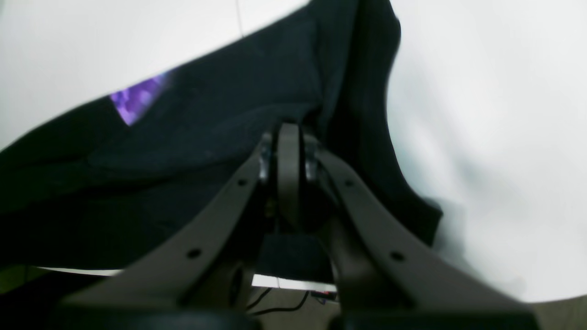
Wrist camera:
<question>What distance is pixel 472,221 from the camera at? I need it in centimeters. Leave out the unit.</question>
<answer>17</answer>
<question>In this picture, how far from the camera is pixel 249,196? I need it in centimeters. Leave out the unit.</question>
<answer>8</answer>
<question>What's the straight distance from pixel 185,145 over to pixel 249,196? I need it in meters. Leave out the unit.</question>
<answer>0.15</answer>
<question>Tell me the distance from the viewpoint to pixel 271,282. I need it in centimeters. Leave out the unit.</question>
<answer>21</answer>
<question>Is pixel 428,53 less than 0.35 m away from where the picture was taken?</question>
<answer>Yes.</answer>
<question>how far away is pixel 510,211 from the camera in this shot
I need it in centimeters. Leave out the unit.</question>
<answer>16</answer>
